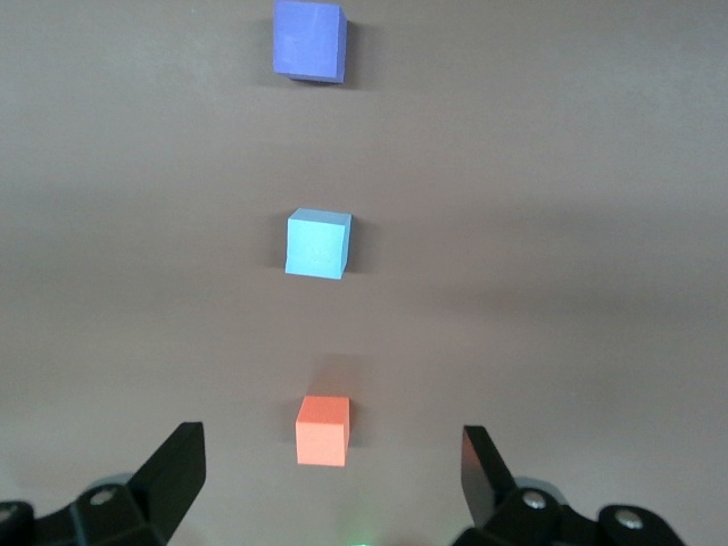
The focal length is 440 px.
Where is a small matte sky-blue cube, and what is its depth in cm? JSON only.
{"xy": [316, 253], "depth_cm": 46.7}
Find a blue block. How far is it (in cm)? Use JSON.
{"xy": [309, 29], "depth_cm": 39.6}
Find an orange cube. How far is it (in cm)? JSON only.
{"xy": [322, 421], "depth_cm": 54.9}
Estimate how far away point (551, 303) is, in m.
0.532
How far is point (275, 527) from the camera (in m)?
0.682
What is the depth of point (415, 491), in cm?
64.2
